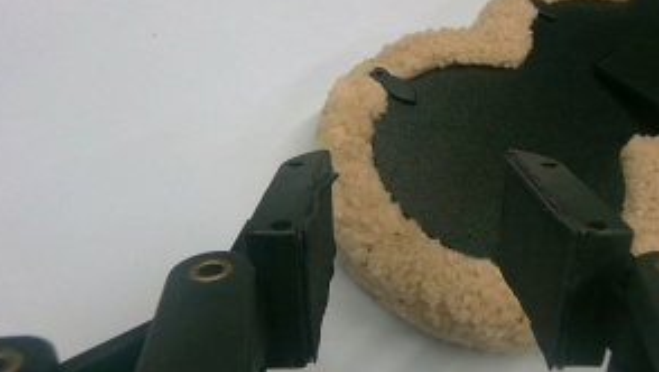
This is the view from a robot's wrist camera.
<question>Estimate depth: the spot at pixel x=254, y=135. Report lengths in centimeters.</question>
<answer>20.8cm.</answer>
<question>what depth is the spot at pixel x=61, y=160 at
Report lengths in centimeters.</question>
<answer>19.8cm.</answer>
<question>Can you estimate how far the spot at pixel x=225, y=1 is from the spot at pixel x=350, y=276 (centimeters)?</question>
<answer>16.3cm.</answer>
